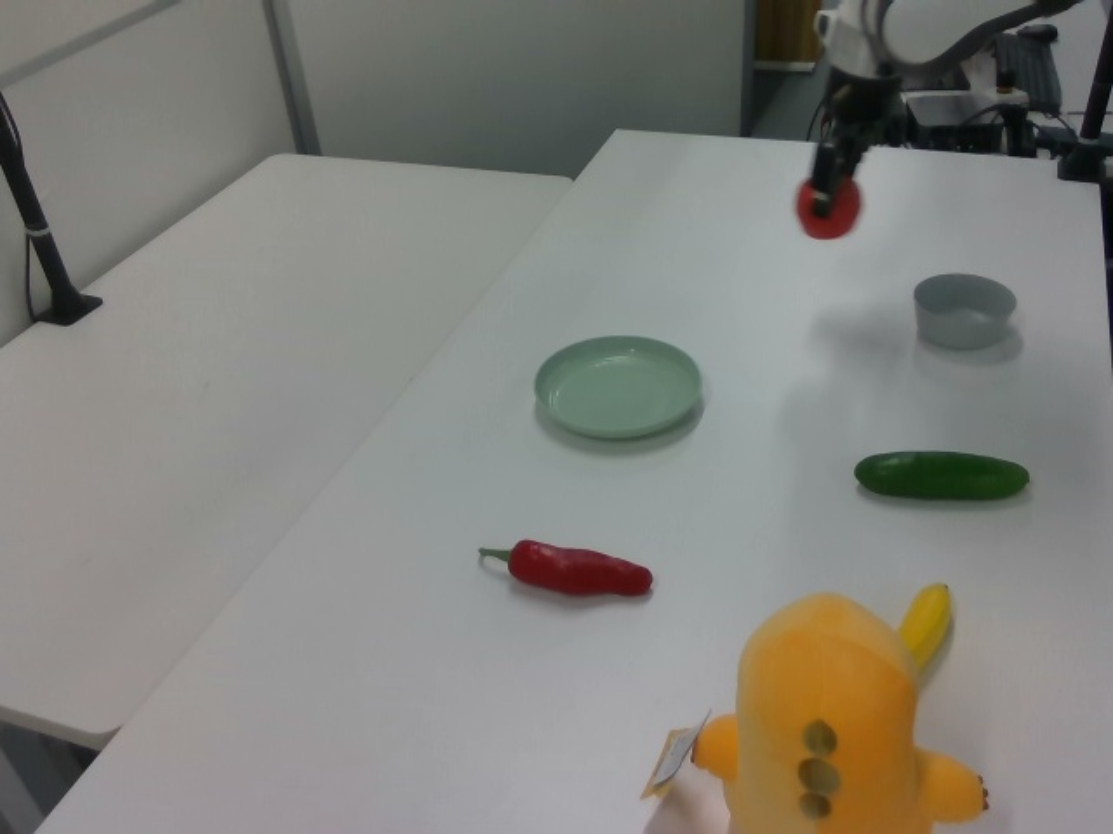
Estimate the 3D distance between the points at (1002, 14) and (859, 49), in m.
0.19
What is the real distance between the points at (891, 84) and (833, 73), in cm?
6.3
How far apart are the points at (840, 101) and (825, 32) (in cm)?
8.3
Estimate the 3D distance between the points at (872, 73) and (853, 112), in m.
0.05
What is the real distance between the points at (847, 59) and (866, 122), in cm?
7.8
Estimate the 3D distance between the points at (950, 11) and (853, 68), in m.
0.18
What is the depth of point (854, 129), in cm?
120.7
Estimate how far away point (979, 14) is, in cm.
95.1
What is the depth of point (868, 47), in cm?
111.3
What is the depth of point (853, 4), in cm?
110.4
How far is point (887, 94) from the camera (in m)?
1.17
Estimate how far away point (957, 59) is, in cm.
98.8
